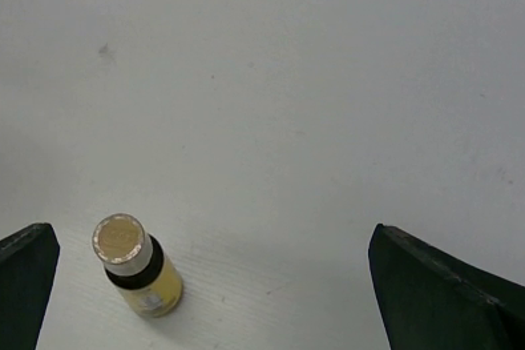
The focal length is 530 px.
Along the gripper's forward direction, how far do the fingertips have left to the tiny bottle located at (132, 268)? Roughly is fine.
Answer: 6 cm
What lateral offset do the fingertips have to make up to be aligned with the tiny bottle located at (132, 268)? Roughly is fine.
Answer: left 4 cm
